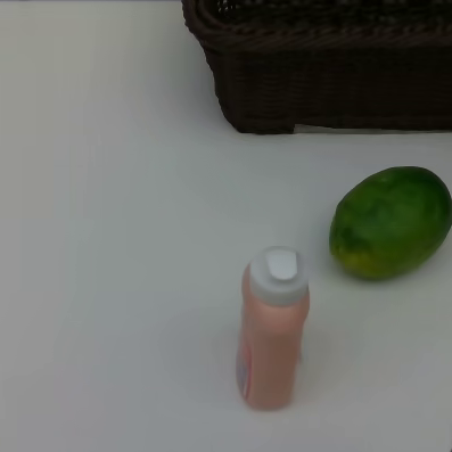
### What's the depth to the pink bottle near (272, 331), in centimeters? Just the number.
33.0

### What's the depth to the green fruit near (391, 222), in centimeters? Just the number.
40.9

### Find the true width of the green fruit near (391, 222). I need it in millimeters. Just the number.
79

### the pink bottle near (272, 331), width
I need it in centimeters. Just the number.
3.1

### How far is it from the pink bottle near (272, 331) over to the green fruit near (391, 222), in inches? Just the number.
4.9

